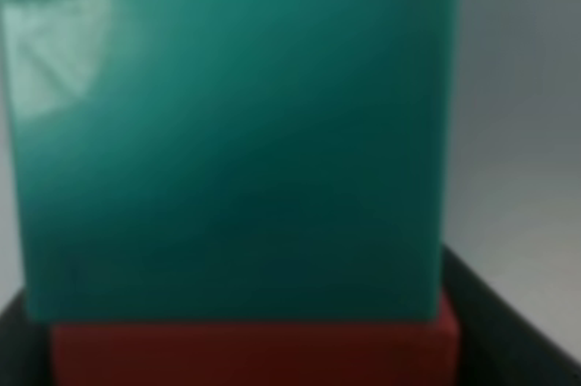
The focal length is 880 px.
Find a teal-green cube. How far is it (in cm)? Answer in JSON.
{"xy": [229, 40], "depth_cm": 8.3}
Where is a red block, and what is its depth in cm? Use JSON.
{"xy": [122, 373], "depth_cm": 9.6}
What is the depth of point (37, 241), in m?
0.091
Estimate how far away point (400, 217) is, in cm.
8.8
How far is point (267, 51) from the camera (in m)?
0.083
